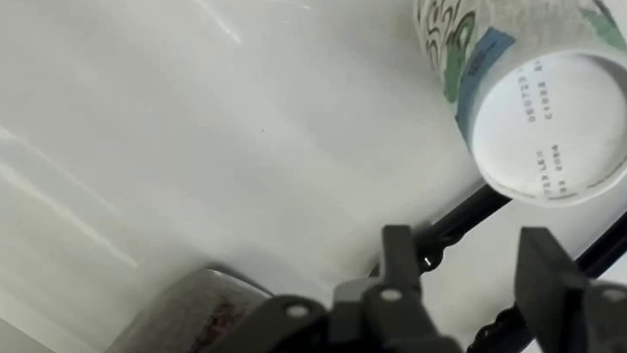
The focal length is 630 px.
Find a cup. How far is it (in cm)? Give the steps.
Position in the image: (547, 93)
Edges: (449, 102), (615, 22)
Apparent span = √((615 - 449)² + (102 - 22)²) = 184 px
Real span ≈ 6.5 cm
Depth = focal length · real span / apparent span = 630 · 6.5 / 184 = 22.3 cm
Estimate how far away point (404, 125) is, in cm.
37.3
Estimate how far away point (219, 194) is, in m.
0.41
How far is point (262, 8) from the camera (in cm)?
34.0
